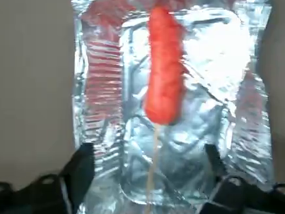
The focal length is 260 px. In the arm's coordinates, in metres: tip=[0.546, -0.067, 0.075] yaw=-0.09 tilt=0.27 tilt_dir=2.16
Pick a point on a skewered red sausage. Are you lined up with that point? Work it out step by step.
Skewered red sausage: pixel (165, 67)
Where the gripper would land: (168, 134)
Offset right in the picture ≈ 0.000 m
Offset up in the picture ≈ 0.058 m
Picture right, in the arm's axes = (cos(yaw), sin(yaw)) = (cos(-0.09), sin(-0.09)) = (0.996, -0.090)
Picture up, in the arm's axes = (-sin(yaw), cos(yaw)) = (0.090, 0.996)
Move = offset right × picture right + offset up × picture up = 0.000 × (0.996, -0.090) + 0.058 × (0.090, 0.996) = (0.005, 0.058) m
New position = tip + move = (0.546, -0.067) + (0.005, 0.058) = (0.551, -0.009) m
Length of the move = √(0.005² + 0.058²) = 0.058 m
Lined up (within 0.02 m)? 0.058 ≥ 0.02, so no
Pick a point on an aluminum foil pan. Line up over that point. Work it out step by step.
Aluminum foil pan: pixel (104, 87)
Where the gripper would land: (168, 134)
Offset right in the picture ≈ -0.053 m
Offset up in the picture ≈ 0.041 m
Picture right, in the arm's axes = (cos(yaw), sin(yaw)) = (cos(-0.09), sin(-0.09)) = (0.996, -0.090)
Picture up, in the arm's axes = (-sin(yaw), cos(yaw)) = (0.090, 0.996)
Move = offset right × picture right + offset up × picture up = -0.053 × (0.996, -0.090) + 0.041 × (0.090, 0.996) = (-0.049, 0.046) m
New position = tip + move = (0.546, -0.067) + (-0.049, 0.046) = (0.497, -0.021) m
Length of the move = √((-0.049)² + 0.046²) = 0.067 m
Already lined up (within 0.02 m)? 0.067 ≥ 0.02, so no
